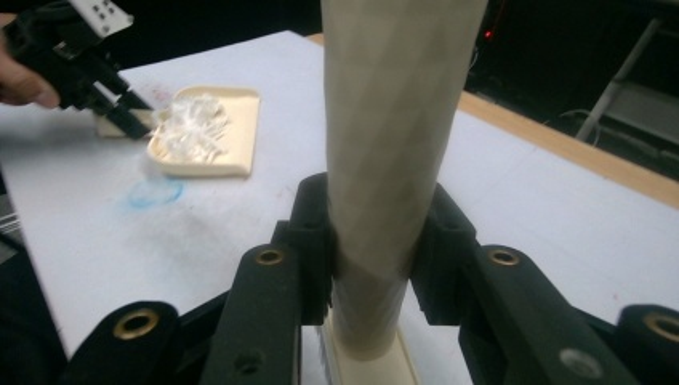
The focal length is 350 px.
Operator: the depth at the brush @ (393, 121)? Reply in plain English.
Robot: Along the camera's viewing axis, the brush @ (393, 121) is 60 mm out.
Operator: The surface at (642, 121) — depth? Reply in plain English.
Robot: From the viewpoint of this photo, the surface at (642, 121) is 1334 mm away.
Operator: What is the distance between the camera and the surface at (28, 121)? Reply in plain English.
Robot: Measured from the camera, the surface at (28, 121) is 415 mm away.
Operator: What depth would a depth sensor at the camera report for the surface at (462, 268)? Reply in plain English.
Robot: The depth of the surface at (462, 268) is 78 mm.
Operator: Depth order question: does the surface at (631, 172) come after the surface at (663, 130) going away from the camera? Return a boolean.
Robot: False
